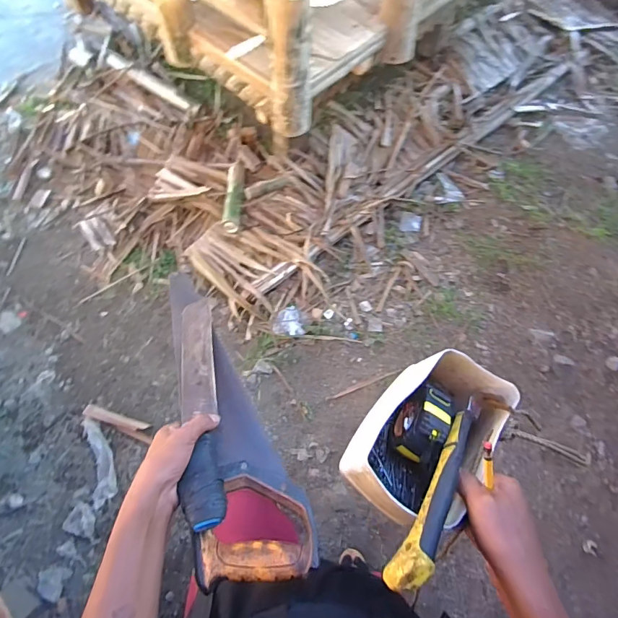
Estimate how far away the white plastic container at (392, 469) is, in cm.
48.9
